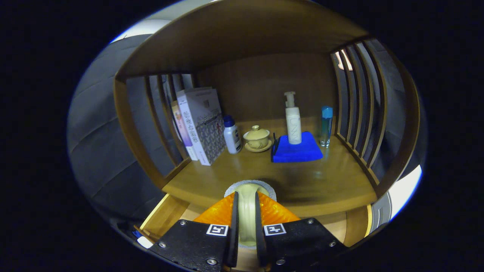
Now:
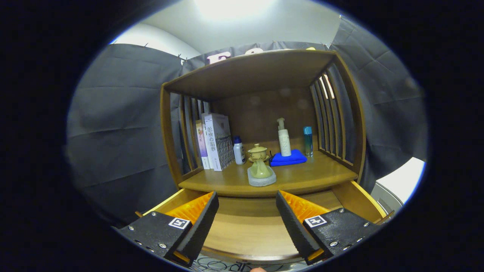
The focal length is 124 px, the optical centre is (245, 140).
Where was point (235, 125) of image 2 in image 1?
[228, 98]
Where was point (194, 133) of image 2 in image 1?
[171, 119]
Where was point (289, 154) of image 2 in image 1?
[298, 141]
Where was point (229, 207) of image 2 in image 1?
hidden
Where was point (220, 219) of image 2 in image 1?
hidden
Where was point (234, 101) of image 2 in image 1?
[224, 67]
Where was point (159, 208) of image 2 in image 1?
[148, 221]
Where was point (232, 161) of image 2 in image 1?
[224, 148]
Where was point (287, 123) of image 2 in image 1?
[298, 97]
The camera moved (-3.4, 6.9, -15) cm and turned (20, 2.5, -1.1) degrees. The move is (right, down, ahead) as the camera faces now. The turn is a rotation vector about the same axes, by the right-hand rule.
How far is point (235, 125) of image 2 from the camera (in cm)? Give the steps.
In image 1: (228, 98)
Lens distortion: too large to triangulate
Depth ≈ 63.1 cm
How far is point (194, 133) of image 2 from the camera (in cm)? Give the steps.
In image 1: (171, 119)
Lens distortion: too large to triangulate
Depth ≈ 47.7 cm
